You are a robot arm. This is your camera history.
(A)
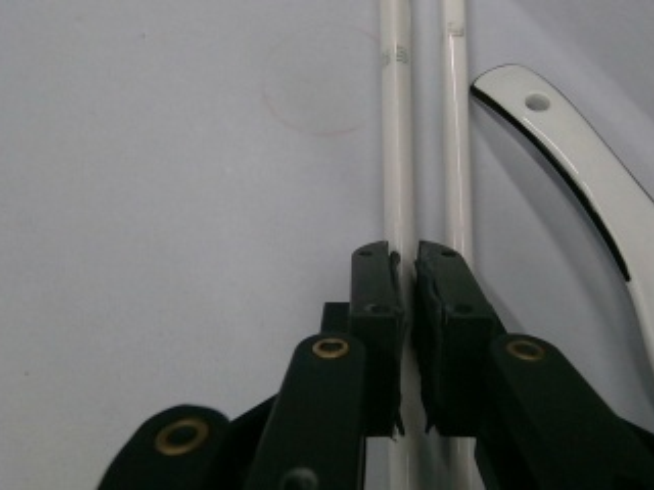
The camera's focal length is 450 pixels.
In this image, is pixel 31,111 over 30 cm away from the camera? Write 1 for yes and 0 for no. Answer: 0
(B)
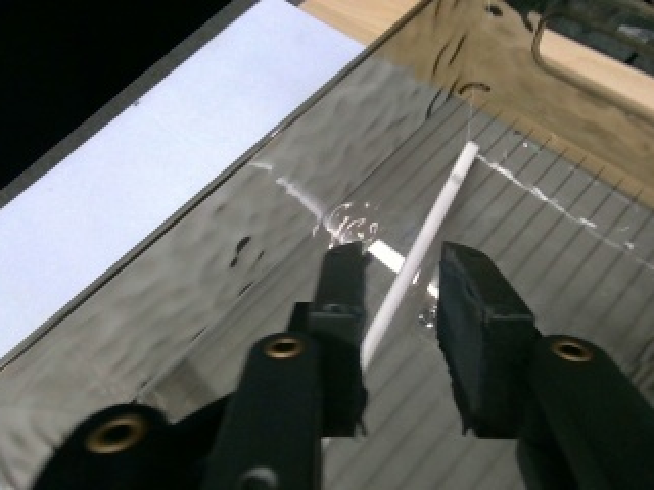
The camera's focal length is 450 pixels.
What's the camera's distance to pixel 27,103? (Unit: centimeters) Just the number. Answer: 29.1
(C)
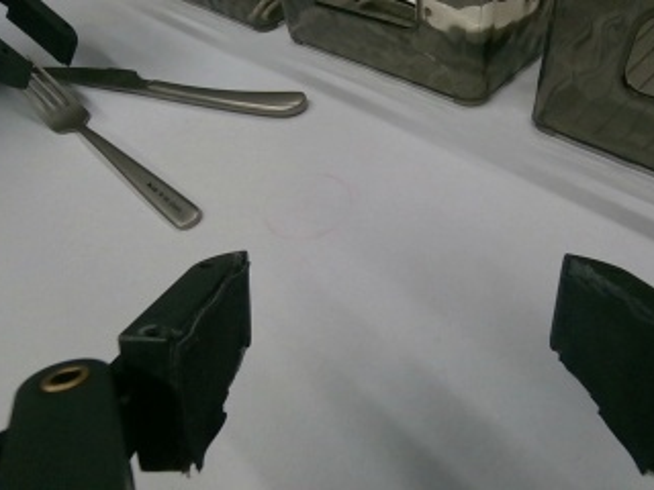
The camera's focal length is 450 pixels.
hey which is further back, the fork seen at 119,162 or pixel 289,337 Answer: fork seen at 119,162
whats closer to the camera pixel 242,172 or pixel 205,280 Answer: pixel 205,280
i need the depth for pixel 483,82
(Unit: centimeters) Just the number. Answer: 20.8
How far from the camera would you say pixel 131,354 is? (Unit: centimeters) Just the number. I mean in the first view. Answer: 11.0
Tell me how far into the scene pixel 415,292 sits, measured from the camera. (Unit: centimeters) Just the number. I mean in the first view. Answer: 8.9
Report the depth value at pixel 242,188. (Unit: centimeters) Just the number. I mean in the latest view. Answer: 21.2
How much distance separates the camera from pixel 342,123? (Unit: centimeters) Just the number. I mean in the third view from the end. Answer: 12.5
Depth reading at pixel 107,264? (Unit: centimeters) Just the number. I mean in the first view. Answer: 11.8
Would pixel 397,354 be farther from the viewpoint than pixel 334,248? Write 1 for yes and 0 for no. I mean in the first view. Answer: 0
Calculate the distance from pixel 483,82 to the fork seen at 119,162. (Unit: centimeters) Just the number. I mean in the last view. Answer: 19.1
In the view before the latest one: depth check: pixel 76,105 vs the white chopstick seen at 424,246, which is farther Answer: pixel 76,105
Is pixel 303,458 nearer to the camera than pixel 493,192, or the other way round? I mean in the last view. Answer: pixel 303,458
